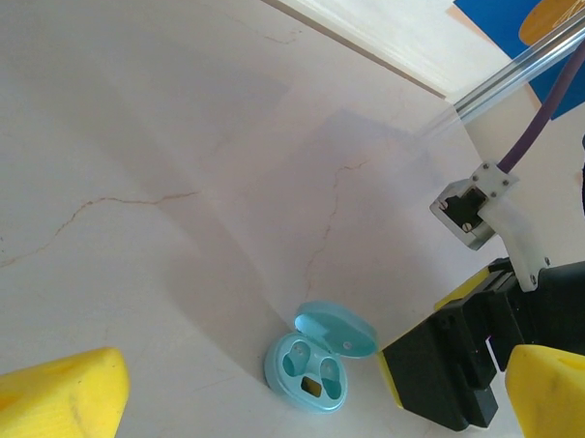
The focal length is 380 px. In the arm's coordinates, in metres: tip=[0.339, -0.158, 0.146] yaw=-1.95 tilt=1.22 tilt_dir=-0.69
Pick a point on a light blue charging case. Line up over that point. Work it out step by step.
Light blue charging case: pixel (304, 367)
Where the gripper would land: (133, 435)
Error right in the picture ≈ 0.085 m
Error up in the picture ≈ 0.043 m
Picture right, in the arm's axes = (cos(yaw), sin(yaw)) = (cos(-1.95), sin(-1.95)) = (-0.370, -0.929)
Picture up, in the arm's axes = (-sin(yaw), cos(yaw)) = (0.929, -0.370)
Move = error right * picture right + error up * picture up = 0.085 * (-0.370, -0.929) + 0.043 * (0.929, -0.370) = (0.008, -0.095) m
Goal = tip + move = (0.339, -0.158) + (0.008, -0.095) = (0.347, -0.253) m
Length of the move = sqrt(0.008^2 + (-0.095)^2) = 0.095 m
Already lined up (within 0.02 m)? 0.095 >= 0.02, so no
